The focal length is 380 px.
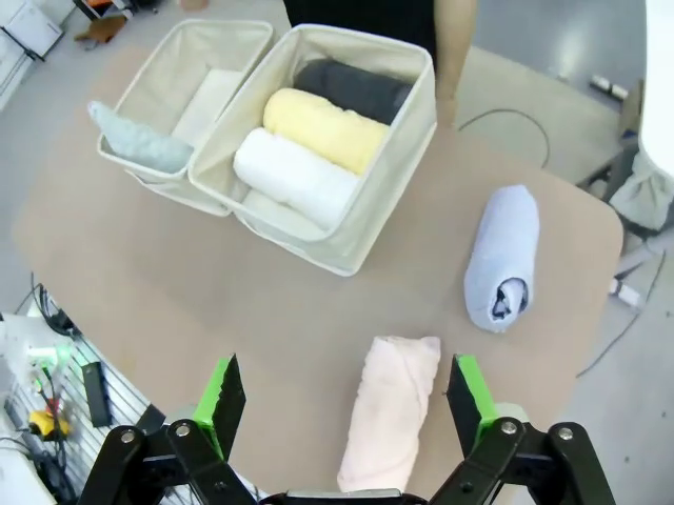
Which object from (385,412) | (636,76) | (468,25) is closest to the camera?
(385,412)

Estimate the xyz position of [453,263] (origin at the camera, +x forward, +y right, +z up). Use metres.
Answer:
(0.490, 0.152, -0.002)

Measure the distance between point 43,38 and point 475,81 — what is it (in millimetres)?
3693

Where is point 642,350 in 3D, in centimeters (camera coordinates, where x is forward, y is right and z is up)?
(113.3, 119.7, -34.8)

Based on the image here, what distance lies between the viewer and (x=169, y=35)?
0.537 metres

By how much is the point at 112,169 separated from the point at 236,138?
1.194 ft

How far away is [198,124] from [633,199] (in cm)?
112.3

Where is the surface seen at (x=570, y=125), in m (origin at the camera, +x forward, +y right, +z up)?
(1.397, 1.023, 0.600)

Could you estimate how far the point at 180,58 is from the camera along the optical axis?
0.580 meters

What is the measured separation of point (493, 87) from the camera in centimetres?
150.0

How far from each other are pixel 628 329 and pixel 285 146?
1439 millimetres

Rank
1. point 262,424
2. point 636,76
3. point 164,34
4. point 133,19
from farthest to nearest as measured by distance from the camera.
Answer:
1. point 133,19
2. point 164,34
3. point 636,76
4. point 262,424

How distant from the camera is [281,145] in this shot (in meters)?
0.486

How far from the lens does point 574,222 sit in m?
0.466

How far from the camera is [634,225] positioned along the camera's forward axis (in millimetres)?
887

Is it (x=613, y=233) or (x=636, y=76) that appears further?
(x=636, y=76)

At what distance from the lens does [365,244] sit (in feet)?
1.630

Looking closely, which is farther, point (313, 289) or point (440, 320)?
point (313, 289)

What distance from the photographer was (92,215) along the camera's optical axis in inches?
25.74

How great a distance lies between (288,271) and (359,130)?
0.707ft

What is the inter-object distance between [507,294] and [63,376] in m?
0.969

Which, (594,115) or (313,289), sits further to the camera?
(594,115)

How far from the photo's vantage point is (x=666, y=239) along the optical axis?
732 mm
